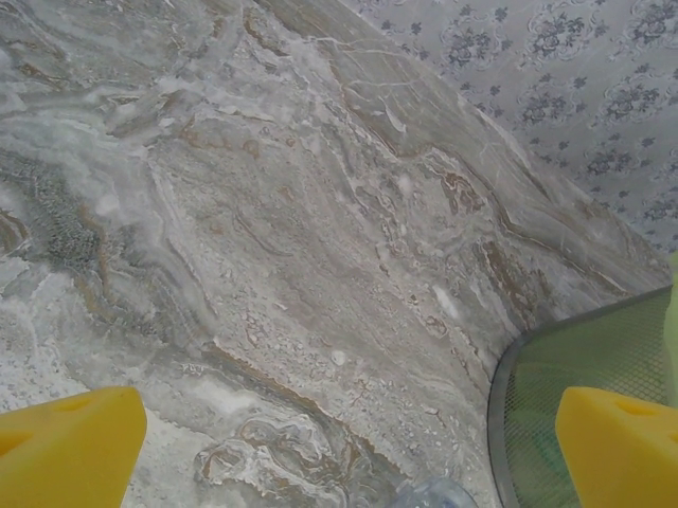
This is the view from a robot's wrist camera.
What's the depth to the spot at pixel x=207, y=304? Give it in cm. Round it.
26
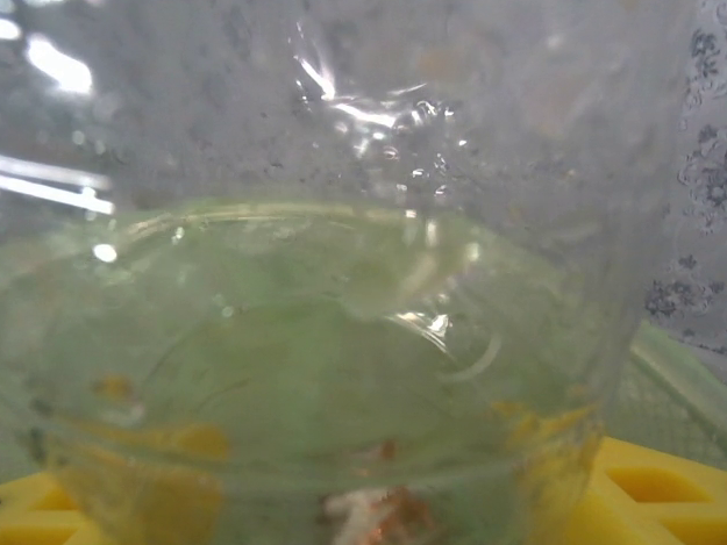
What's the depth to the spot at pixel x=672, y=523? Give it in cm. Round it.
5
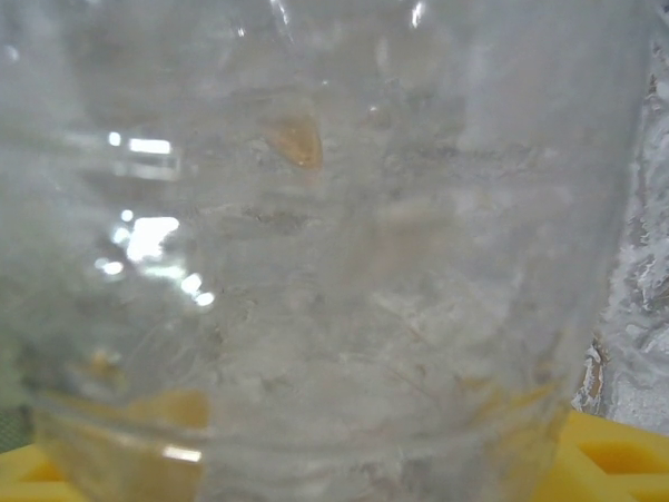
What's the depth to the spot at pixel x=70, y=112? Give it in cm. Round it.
28
